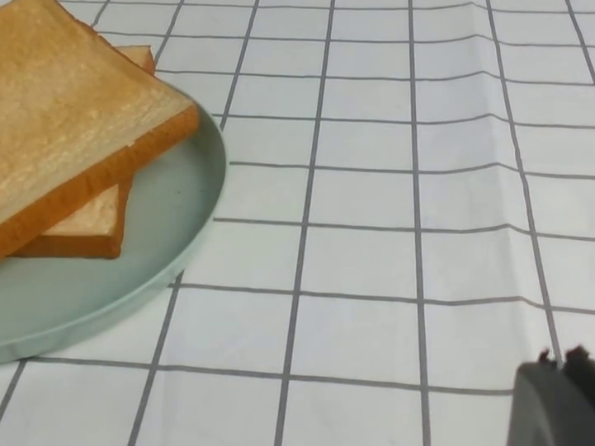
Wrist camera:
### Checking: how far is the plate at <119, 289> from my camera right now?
28.9 cm

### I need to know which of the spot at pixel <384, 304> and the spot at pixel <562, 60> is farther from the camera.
The spot at pixel <562, 60>

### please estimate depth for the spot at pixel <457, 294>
29.1 cm

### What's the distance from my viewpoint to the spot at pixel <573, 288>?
29.3 cm

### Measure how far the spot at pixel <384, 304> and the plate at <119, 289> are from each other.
10.3 cm

